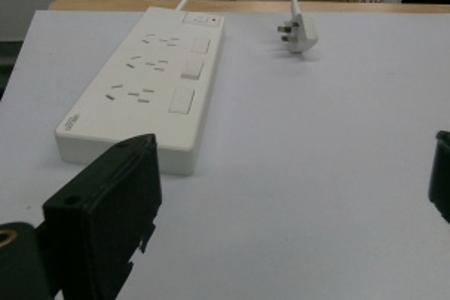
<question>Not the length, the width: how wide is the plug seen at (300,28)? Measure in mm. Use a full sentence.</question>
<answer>From the image, the width of the plug seen at (300,28) is estimated at 35 mm.</answer>
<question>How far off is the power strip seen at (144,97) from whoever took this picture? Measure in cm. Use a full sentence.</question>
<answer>The power strip seen at (144,97) has a depth from the camera of 23.8 cm.</answer>
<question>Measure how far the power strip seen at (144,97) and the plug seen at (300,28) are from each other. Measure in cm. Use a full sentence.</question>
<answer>The actual distance between the power strip seen at (144,97) and the plug seen at (300,28) is close to 19.7 cm.</answer>
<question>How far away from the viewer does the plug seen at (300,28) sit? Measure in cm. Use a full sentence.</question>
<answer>The range from the camera to the plug seen at (300,28) is 35.8 cm.</answer>
